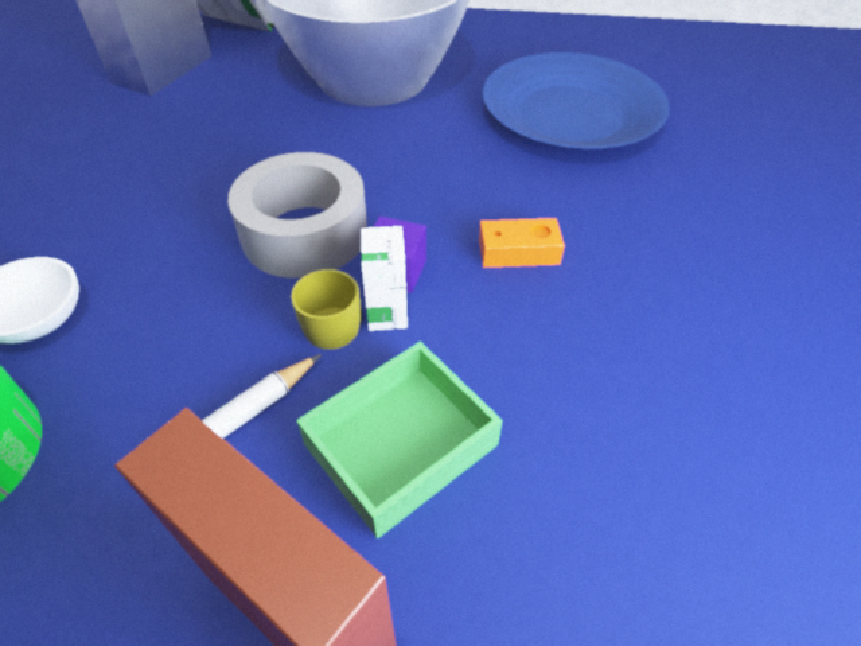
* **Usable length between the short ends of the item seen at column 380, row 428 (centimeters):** 9.4 cm
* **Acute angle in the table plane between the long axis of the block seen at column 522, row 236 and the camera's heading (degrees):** 86 deg
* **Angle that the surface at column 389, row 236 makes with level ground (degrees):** 0 deg
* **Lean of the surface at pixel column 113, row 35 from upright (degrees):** 0 deg
